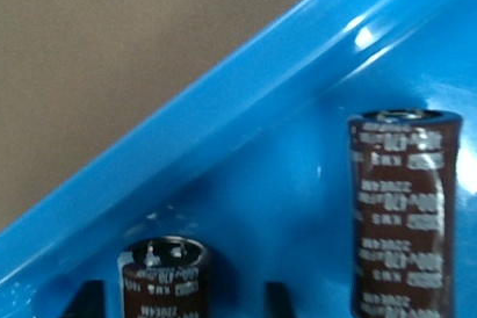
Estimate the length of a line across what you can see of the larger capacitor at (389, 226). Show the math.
Physical size ≈ 2.4 cm
Edge pixels: (354, 226), (454, 226)
Size in the image = 454 − 354 = 100 px
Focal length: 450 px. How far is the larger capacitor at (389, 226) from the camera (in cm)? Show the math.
Distance = focal length × physical size / size in the image = 450 × 2.4 / 100 = 10.8 cm
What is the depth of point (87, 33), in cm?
14.7
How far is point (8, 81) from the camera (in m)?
0.155
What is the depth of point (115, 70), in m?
0.148
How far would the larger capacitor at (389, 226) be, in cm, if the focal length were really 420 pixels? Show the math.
Distance = focal length × physical size / size in the image = 420 × 2.4 / 100 = 10.1 cm
